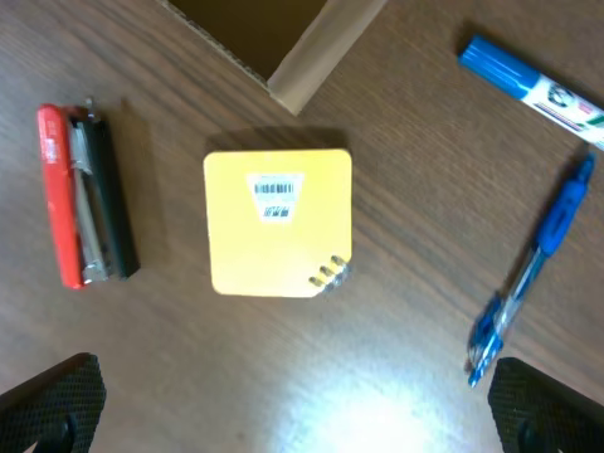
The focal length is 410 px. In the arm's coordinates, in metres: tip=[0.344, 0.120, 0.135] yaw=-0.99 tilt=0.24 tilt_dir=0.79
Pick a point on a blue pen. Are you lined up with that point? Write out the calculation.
Blue pen: pixel (493, 322)
Spot straight below the gripper: (311, 243)
Error right in the picture ≈ 0.106 m
Error up in the picture ≈ -0.048 m
Picture right, in the arm's axes = (cos(yaw), sin(yaw)) = (cos(-0.99), sin(-0.99)) = (0.549, -0.836)
Picture up, in the arm's axes = (-sin(yaw), cos(yaw)) = (0.836, 0.549)
Move = error right × picture right + error up × picture up = 0.106 × (0.549, -0.836) + (-0.048) × (0.836, 0.549) = (0.018, -0.115) m
Target = tip + move = (0.344, 0.120) + (0.018, -0.115) = (0.362, 0.005) m
Length of the move = √(0.018² + (-0.115)²) = 0.116 m
Lined up (within 0.02 m)? 0.116 ≥ 0.02, so no
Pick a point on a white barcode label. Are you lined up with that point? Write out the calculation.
White barcode label: pixel (274, 189)
Spot straight below the gripper: (311, 243)
Error right in the picture ≈ -0.019 m
Error up in the picture ≈ 0.029 m
Picture right, in the arm's axes = (cos(yaw), sin(yaw)) = (cos(-0.99), sin(-0.99)) = (0.549, -0.836)
Picture up, in the arm's axes = (-sin(yaw), cos(yaw)) = (0.836, 0.549)
Move = error right × picture right + error up × picture up = -0.019 × (0.549, -0.836) + 0.029 × (0.836, 0.549) = (0.014, 0.032) m
Target = tip + move = (0.344, 0.120) + (0.014, 0.032) = (0.358, 0.152) m
Length of the move = √(0.014² + 0.032²) = 0.035 m
Lined up (within 0.02 m)? 0.035 ≥ 0.02, so no
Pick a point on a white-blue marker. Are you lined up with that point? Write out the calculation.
White-blue marker: pixel (510, 74)
Spot straight below the gripper: (311, 243)
Error right in the picture ≈ 0.098 m
Error up in the picture ≈ 0.087 m
Picture right, in the arm's axes = (cos(yaw), sin(yaw)) = (cos(-0.99), sin(-0.99)) = (0.549, -0.836)
Picture up, in the arm's axes = (-sin(yaw), cos(yaw)) = (0.836, 0.549)
Move = error right × picture right + error up × picture up = 0.098 × (0.549, -0.836) + 0.087 × (0.836, 0.549) = (0.127, -0.034) m
Target = tip + move = (0.344, 0.120) + (0.127, -0.034) = (0.471, 0.086) m
Length of the move = √(0.127² + (-0.034)²) = 0.131 m
Lined up (within 0.02 m)? 0.131 ≥ 0.02, so no
